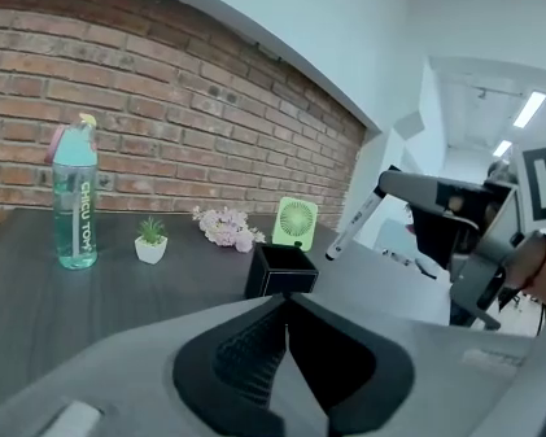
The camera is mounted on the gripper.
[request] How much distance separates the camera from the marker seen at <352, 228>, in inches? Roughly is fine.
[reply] 9 inches
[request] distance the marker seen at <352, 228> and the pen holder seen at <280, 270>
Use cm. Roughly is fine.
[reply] 12 centimetres
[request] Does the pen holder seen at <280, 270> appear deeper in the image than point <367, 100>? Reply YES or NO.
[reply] NO
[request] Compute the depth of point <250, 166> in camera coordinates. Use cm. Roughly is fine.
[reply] 80 centimetres
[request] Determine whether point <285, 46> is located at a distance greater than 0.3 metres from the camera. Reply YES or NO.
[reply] YES
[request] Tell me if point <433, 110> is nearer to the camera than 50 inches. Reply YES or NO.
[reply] NO
